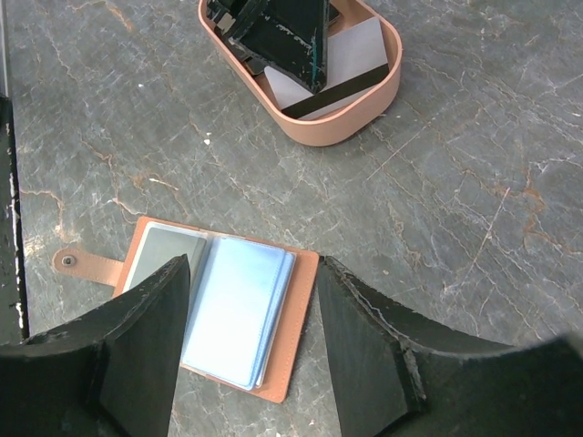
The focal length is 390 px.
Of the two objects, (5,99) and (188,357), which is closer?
(188,357)

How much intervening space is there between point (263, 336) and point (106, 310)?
184 millimetres

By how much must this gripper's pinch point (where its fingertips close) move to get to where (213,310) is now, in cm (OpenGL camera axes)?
(-4.1, -4.9, -12.9)

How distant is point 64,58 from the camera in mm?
429

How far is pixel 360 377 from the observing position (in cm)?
9.1

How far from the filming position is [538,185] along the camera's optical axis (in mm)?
268

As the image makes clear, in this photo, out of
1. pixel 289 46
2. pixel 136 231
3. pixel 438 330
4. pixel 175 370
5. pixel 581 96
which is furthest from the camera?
pixel 136 231

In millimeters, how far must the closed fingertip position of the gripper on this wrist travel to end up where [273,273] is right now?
128

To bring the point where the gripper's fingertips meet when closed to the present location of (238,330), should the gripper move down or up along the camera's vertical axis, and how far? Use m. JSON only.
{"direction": "down", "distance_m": 0.060}

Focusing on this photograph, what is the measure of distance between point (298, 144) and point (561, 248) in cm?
18.9

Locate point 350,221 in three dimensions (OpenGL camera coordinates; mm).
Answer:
(42, -2, -289)

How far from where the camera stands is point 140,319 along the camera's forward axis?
8.4 cm

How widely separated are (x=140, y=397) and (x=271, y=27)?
0.227 m

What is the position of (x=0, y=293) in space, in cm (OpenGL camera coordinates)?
(-27.5, -7.1, -34.6)

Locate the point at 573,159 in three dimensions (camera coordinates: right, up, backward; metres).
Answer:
(0.180, 0.038, -0.268)

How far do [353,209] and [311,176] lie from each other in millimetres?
43

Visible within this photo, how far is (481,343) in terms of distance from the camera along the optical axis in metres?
0.075

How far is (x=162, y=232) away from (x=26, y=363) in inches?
11.06

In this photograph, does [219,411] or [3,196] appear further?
[3,196]

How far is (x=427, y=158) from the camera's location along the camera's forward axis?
11.43 inches

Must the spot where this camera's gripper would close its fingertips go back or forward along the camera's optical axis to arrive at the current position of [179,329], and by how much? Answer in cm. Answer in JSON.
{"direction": "back", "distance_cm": 2.4}

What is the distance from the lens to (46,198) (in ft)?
1.213

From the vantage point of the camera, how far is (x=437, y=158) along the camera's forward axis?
288 millimetres

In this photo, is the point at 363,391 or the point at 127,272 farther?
the point at 127,272

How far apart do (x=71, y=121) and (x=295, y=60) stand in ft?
0.878

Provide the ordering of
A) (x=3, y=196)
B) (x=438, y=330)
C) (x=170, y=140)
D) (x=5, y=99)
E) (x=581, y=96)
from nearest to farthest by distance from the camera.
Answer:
1. (x=438, y=330)
2. (x=581, y=96)
3. (x=170, y=140)
4. (x=3, y=196)
5. (x=5, y=99)

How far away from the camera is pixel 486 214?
26.9 cm
